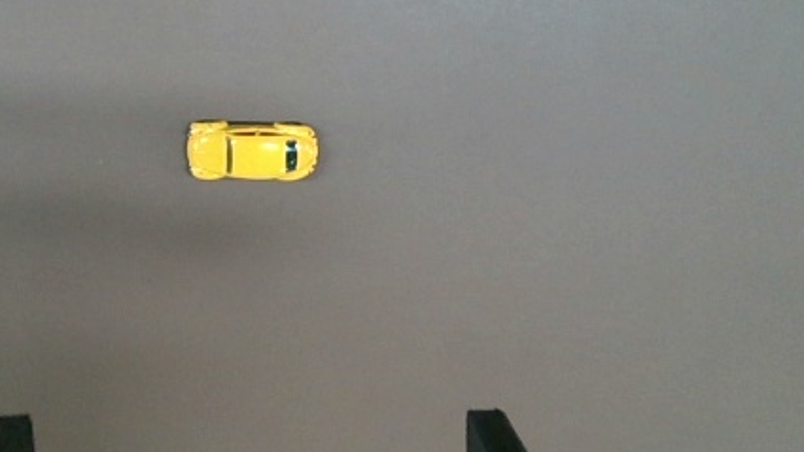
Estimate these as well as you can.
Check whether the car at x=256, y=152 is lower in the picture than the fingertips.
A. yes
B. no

B.

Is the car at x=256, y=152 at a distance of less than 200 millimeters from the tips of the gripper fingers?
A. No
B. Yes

A.

